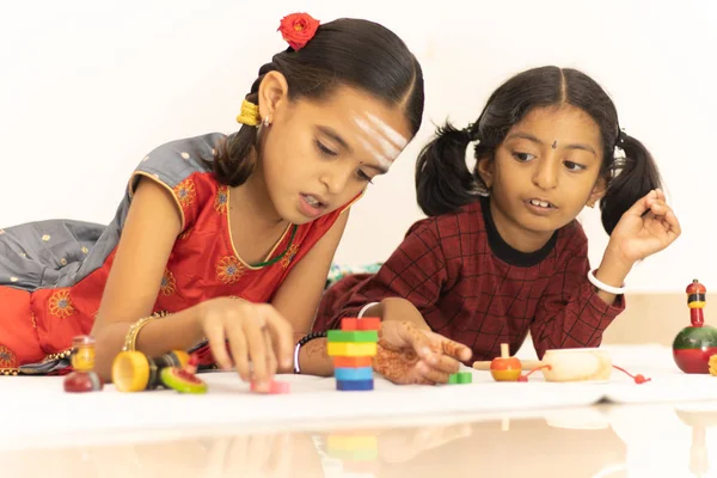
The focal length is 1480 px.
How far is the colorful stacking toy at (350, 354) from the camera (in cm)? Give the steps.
Endpoints: (353, 317), (353, 390)
Physical size ≈ 6.8 cm
Size in pixels = 390 − 317 = 73 px
Distance = focal length × physical size / size in pixels = 1480 × 6.8 / 73 = 137.9 cm
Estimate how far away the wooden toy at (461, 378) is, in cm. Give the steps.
Endpoints: (448, 378), (472, 377)
Physical size ≈ 2.4 cm
Size in pixels = √((472 − 448)² + (378 − 377)²) = 24 px
Distance = focal length × physical size / size in pixels = 1480 × 2.4 / 24 = 148.0 cm
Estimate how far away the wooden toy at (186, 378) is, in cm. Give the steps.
Endpoints: (160, 372), (206, 391)
Physical size ≈ 4.5 cm
Size in pixels = √((206 − 160)² + (391 − 372)²) = 50 px
Distance = focal length × physical size / size in pixels = 1480 × 4.5 / 50 = 133.2 cm
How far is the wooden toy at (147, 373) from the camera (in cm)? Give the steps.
Endpoints: (112, 361), (191, 361)
Physical size ≈ 7.1 cm
Size in pixels = 191 − 112 = 79 px
Distance = focal length × physical size / size in pixels = 1480 × 7.1 / 79 = 133.0 cm
